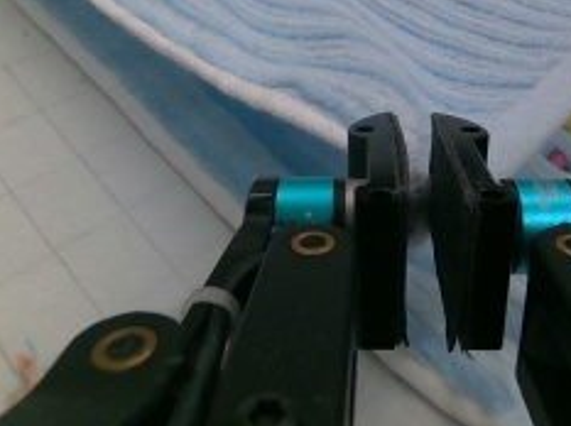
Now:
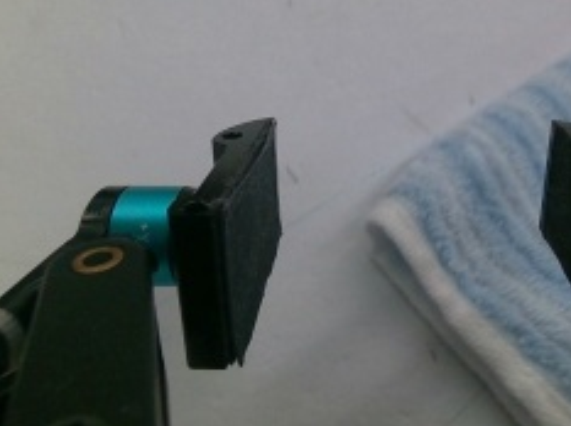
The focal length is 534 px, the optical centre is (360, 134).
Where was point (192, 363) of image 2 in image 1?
on the gripper
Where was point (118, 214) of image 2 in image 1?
on the gripper
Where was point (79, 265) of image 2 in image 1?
on the gripper
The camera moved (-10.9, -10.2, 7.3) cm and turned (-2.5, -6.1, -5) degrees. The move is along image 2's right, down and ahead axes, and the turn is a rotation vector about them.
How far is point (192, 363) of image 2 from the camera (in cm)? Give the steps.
Same point in image 1: it moves with the camera, so can't triangulate
Depth ≈ 7.3 cm
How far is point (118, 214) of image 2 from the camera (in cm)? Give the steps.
Same point in image 1: it moves with the camera, so can't triangulate
Depth ≈ 7.6 cm
